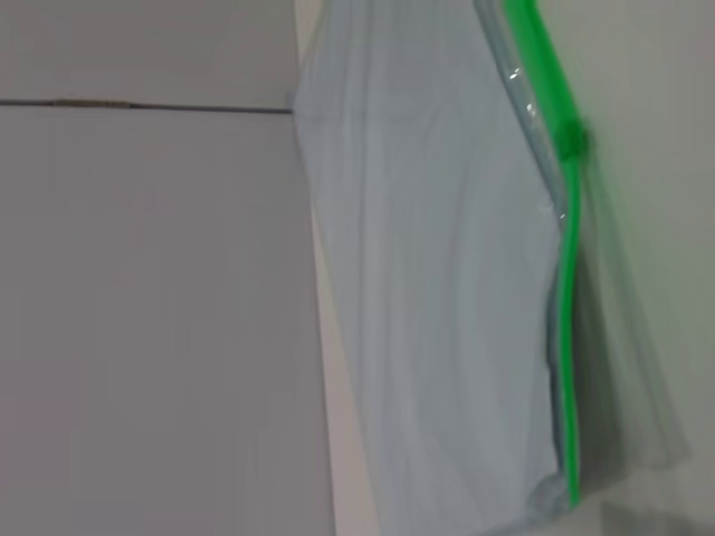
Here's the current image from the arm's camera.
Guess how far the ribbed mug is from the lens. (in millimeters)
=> This image doesn't seem to have a ribbed mug in it.
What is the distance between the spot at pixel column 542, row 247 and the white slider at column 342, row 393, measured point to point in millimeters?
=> I don't see a white slider.
Locate the slider with one point.
=> column 572, row 140
Is the strip at column 565, row 336 more than 400 mm from where the picture was taken? Write 1 for yes and 0 for no.
=> 0
